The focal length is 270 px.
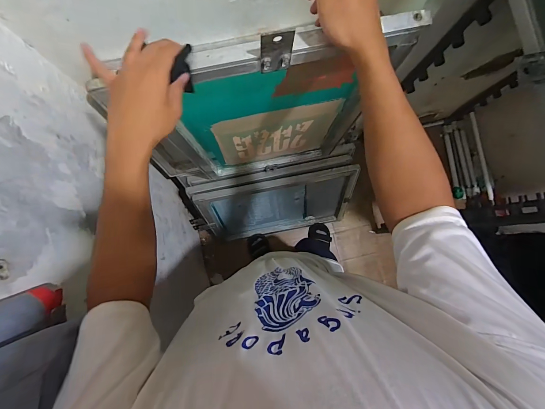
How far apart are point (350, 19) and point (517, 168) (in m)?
1.42

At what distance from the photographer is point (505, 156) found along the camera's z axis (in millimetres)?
1328

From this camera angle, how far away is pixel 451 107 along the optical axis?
132.5cm

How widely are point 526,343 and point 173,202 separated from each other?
1.11 metres

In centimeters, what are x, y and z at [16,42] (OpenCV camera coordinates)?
(-46.5, -29.4, 48.8)

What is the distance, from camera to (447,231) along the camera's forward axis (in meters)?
0.29

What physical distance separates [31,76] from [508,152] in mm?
1794

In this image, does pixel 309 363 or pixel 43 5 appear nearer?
pixel 309 363

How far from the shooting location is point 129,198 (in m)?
0.34

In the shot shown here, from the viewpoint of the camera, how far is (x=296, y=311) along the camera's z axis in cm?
32.3

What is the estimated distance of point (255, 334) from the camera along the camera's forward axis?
0.985 feet

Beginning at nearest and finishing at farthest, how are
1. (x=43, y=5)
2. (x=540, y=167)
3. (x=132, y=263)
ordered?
1. (x=132, y=263)
2. (x=43, y=5)
3. (x=540, y=167)

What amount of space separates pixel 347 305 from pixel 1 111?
23.24 inches

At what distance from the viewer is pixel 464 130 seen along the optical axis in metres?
1.45

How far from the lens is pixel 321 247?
141.7 cm

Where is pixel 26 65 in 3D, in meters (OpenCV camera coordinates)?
(-0.456, -0.257, 0.498)

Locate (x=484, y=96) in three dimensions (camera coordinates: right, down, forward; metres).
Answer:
(0.958, -0.489, 1.214)

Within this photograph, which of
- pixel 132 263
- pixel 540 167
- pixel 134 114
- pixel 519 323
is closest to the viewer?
pixel 519 323

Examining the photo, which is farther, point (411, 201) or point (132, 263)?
point (132, 263)

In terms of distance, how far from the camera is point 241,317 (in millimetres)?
353

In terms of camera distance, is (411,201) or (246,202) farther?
(246,202)

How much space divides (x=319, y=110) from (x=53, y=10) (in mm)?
548

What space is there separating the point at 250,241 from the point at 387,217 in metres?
1.17
